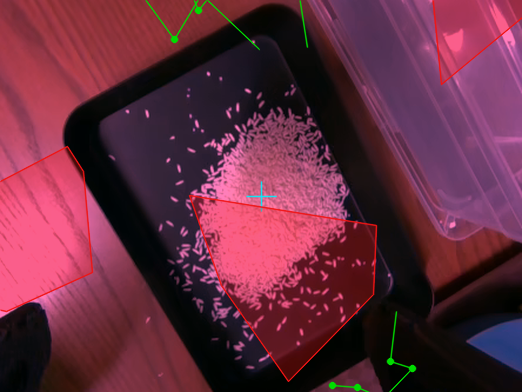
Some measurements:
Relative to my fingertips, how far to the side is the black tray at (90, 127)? 8.6 centimetres to the left or so.
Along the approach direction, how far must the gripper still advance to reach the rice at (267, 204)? 20.2 centimetres.
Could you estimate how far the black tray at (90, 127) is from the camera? That's 29.1 centimetres.
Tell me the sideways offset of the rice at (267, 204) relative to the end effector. Looks like 5.1 centimetres to the right.
